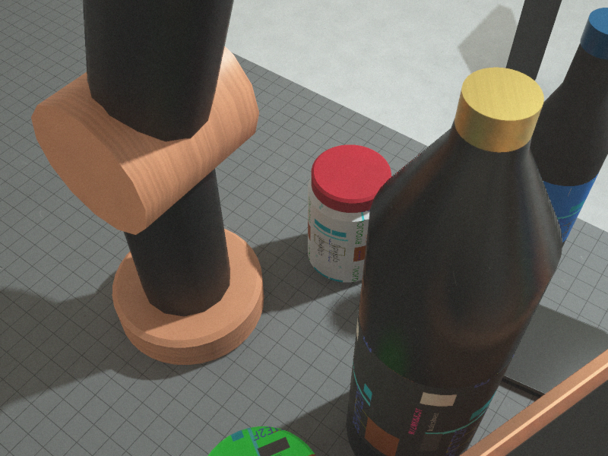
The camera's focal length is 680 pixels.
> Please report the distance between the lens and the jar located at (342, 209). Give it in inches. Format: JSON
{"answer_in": 19.6}
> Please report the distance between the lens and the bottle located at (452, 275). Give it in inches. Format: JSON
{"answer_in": 11.1}
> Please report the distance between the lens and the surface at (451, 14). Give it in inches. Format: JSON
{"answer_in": 88.2}
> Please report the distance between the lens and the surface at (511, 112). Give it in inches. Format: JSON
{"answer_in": 9.7}
